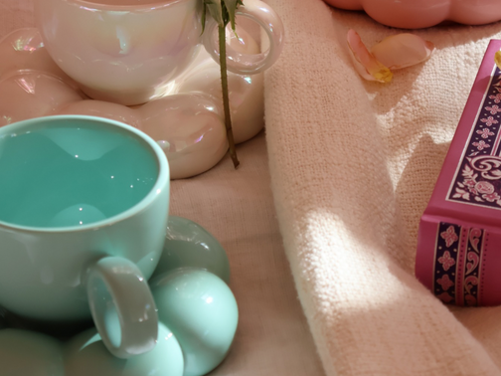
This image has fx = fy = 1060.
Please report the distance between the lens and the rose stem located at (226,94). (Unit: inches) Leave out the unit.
22.9
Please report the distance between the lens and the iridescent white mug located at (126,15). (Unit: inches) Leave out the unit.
21.8
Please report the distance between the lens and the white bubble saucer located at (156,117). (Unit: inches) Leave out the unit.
22.8
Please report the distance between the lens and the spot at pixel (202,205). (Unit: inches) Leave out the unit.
21.9
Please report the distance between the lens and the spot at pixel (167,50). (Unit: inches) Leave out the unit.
22.5
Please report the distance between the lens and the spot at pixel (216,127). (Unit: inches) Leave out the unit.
22.9
